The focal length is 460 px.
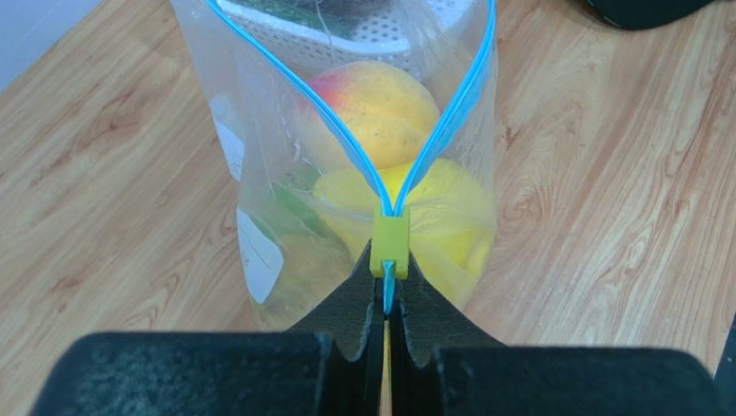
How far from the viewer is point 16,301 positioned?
0.398 m

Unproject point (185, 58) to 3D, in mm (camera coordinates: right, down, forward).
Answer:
(-193, -158, 487)

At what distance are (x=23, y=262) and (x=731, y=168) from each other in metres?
0.605

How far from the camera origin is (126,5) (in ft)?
1.759

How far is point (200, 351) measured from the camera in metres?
0.034

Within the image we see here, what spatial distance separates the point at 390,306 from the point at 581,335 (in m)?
0.277

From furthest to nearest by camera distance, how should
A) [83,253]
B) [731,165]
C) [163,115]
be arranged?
[163,115] → [83,253] → [731,165]

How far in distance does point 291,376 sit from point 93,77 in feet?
1.855

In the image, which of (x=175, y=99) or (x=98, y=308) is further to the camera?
(x=175, y=99)

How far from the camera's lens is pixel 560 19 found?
1.438ft

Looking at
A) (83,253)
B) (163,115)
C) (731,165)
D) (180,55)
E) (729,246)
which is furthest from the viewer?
(180,55)

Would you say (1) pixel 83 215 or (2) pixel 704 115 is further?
(1) pixel 83 215

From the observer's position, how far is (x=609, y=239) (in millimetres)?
344

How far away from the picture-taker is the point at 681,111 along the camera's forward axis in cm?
37.8

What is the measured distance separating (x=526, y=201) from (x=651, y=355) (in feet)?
1.156

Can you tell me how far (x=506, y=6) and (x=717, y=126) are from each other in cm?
22.5

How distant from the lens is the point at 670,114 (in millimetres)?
379

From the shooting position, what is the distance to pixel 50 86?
498 millimetres

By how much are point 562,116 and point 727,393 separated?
238mm

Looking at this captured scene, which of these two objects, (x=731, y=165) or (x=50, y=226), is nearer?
(x=731, y=165)

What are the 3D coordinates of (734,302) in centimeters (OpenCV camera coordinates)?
(26.3, 6.8, 31.2)

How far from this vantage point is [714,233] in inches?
13.10

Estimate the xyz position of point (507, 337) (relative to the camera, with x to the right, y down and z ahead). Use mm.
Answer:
(101, 93, 326)
